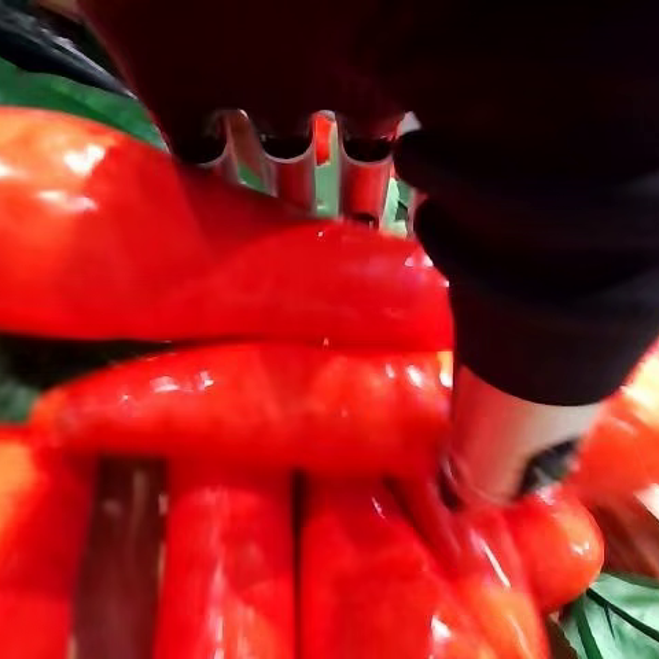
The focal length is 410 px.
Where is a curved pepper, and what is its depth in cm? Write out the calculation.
Pixel: (327, 411)
Edges: (237, 461), (244, 345)
Size in the image = sqrt((244 - 237)**2 + (461 - 345)**2) = 116 px
Real size ~ 2.9 cm
Depth = focal length * real size / size in the image = 410 * 2.9 / 116 = 10.2 cm
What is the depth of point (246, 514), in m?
0.10
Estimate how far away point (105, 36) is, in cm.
6.9
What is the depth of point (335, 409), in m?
0.10
